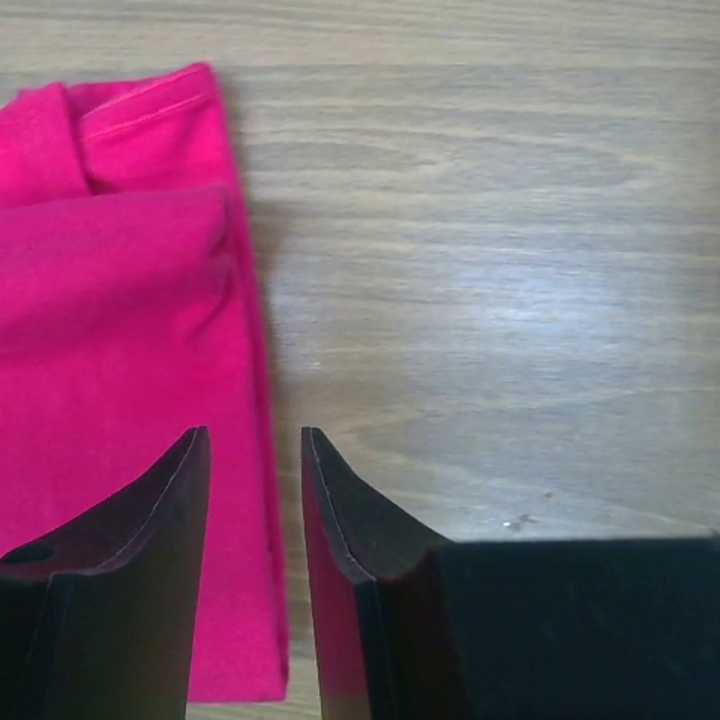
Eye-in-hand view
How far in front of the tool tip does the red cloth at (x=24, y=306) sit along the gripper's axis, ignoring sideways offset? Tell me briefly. Roughly 40 millimetres ahead of the tips.
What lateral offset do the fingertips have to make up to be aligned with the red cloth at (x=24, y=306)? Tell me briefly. I'd say 66 millimetres left.
